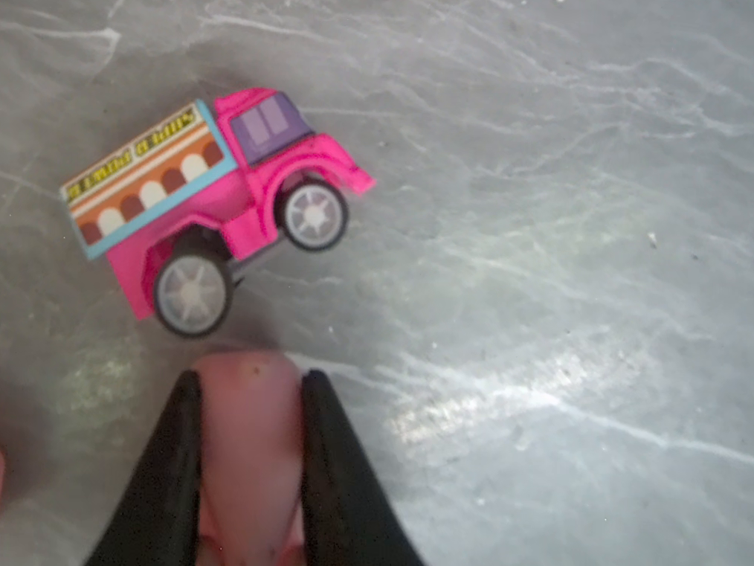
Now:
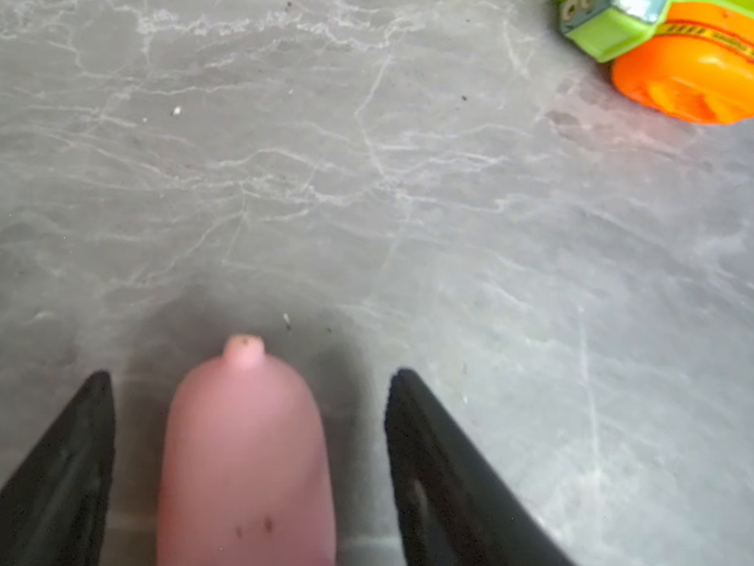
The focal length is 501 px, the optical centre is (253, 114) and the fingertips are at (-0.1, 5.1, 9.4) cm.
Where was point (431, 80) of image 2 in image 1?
out of view
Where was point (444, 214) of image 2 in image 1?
out of view
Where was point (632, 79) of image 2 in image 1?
out of view
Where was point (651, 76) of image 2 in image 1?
out of view
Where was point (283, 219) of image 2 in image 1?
[663, 138]
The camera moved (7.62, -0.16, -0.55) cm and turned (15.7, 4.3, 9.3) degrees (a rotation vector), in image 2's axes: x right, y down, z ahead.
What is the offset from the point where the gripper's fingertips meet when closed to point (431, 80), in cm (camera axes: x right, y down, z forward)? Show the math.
Same point in image 1: out of view, so can't triangulate
Depth ≈ 12.9 cm
Right of the camera = (x - centre x) * depth / focal length = (431 - 253) * 12.9 / 501 = 4.6 cm
Down from the camera = (y - centre y) * depth / focal length = (80 - 114) * 12.9 / 501 = -0.9 cm
From the fingertips = (right, down, depth) - fingertips = (4.6, -0.9, 12.9) - (-0.1, 5.1, 9.4) = (4.7, -6.0, 3.5) cm
Between the fingers? no
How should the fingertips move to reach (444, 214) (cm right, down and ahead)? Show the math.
Same point in image 1: out of view, so can't triangulate
Depth ≈ 11.9 cm
Right of the camera ≈ 4.5 cm
Down from the camera ≈ 2.2 cm
From the fingertips = (right, down, depth) - fingertips = (4.5, 2.2, 11.9) - (-0.1, 5.1, 9.4) = (4.6, -2.9, 2.5) cm
Between the fingers? no
